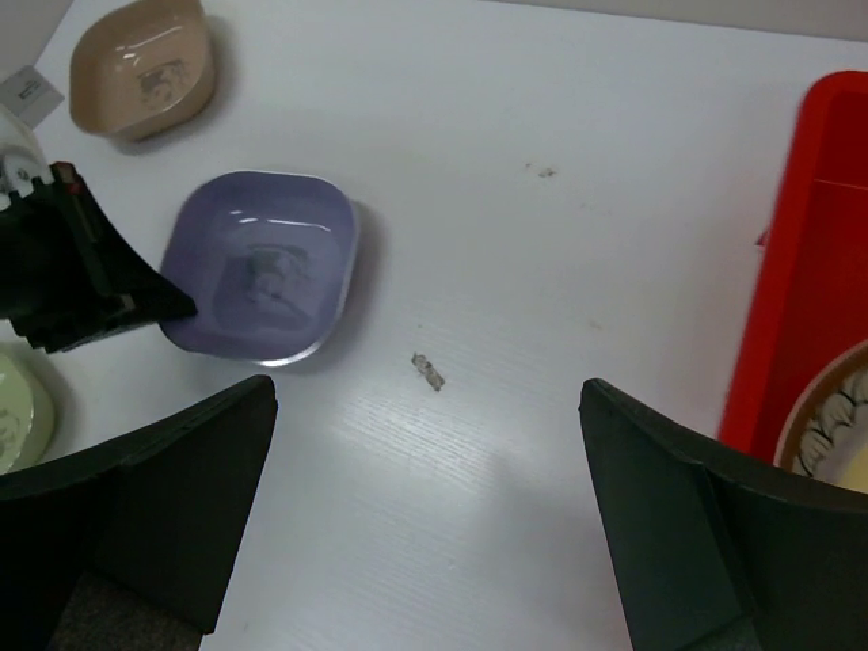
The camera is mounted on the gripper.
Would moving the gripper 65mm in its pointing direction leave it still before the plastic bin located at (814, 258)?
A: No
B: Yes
B
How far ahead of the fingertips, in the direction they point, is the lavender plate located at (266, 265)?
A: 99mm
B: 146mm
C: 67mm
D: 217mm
D
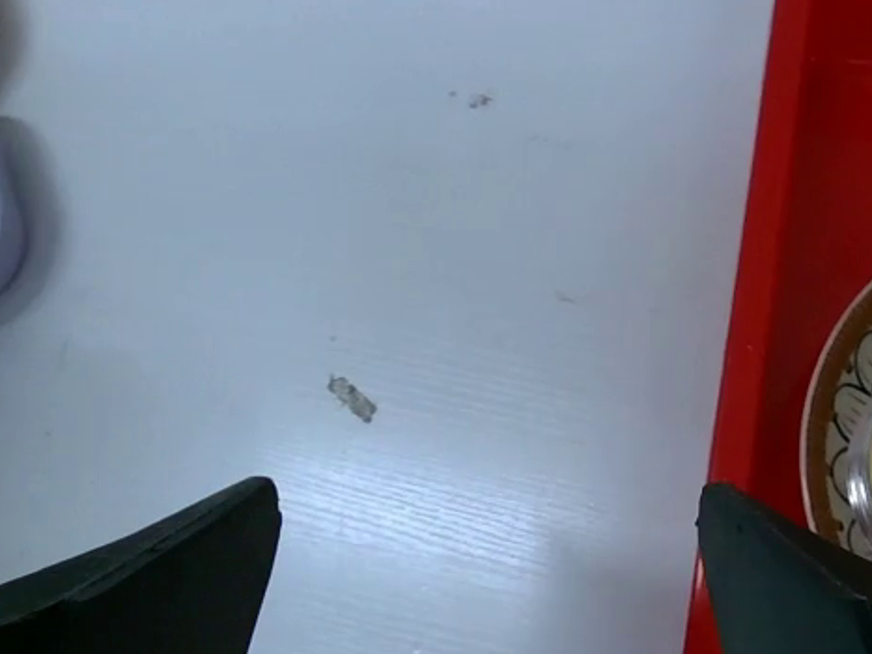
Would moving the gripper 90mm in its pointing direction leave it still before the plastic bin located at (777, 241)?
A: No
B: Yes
B
